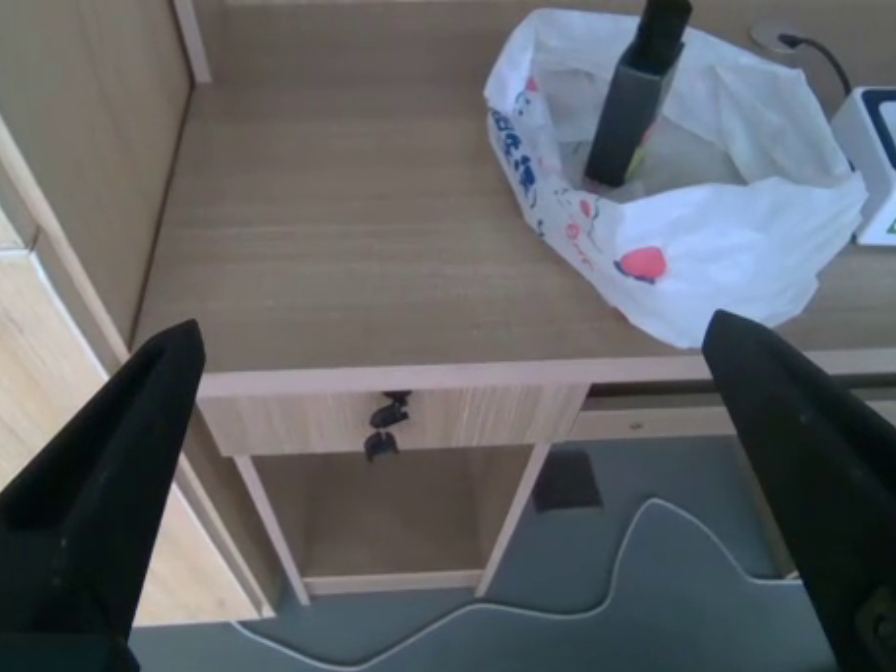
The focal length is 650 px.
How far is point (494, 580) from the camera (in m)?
1.043
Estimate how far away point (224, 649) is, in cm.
96.9
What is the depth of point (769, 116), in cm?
51.6
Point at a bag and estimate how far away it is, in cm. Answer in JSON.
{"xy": [686, 217], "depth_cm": 37.1}
